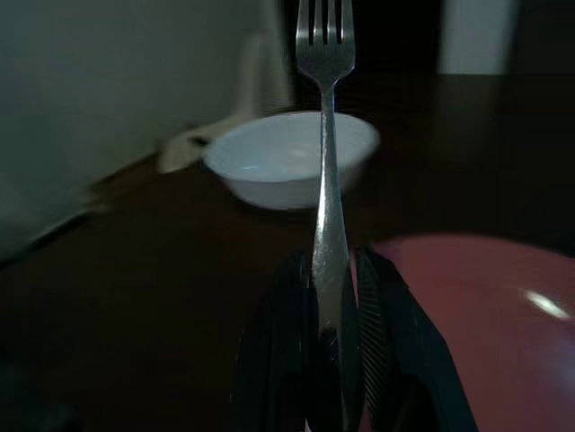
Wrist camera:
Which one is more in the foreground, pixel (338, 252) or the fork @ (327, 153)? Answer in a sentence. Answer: Comparing pixel (338, 252) with the fork @ (327, 153), the nearer to the camera is pixel (338, 252).
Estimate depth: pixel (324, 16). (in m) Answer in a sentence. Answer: The z-distance from the camera to pixel (324, 16) is 0.147 m.
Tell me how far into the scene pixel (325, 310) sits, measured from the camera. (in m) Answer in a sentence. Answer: Along the camera's viewing axis, pixel (325, 310) is 0.087 m out.
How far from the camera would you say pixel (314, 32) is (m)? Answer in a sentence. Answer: The photo places pixel (314, 32) at a depth of 0.143 m.
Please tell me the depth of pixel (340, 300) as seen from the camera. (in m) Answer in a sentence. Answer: The estimated depth of pixel (340, 300) from the camera is 0.088 m.
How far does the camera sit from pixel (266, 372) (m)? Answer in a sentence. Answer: The scene depth at pixel (266, 372) is 0.065 m.
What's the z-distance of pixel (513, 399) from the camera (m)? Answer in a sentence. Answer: By my estimate, pixel (513, 399) is 0.178 m from the camera.
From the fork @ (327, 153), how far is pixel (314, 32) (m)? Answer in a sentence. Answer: In the real scene, the fork @ (327, 153) and pixel (314, 32) are separated by 0.054 m, point to point.
